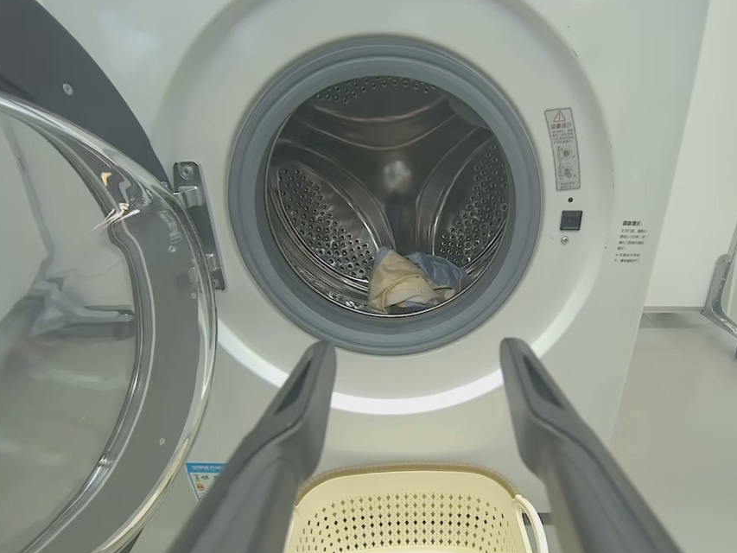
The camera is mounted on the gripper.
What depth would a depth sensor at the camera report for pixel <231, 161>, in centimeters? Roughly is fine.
45 centimeters
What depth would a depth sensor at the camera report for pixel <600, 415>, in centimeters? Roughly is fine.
48 centimeters
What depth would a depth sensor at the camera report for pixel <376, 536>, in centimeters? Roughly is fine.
56 centimeters
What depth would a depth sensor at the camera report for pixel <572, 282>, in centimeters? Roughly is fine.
43 centimeters
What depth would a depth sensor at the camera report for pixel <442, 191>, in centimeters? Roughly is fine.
77 centimeters
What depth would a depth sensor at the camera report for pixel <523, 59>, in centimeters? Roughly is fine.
38 centimeters
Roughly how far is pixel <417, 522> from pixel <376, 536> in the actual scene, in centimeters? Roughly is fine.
6 centimeters
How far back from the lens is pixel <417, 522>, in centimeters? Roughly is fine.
55 centimeters
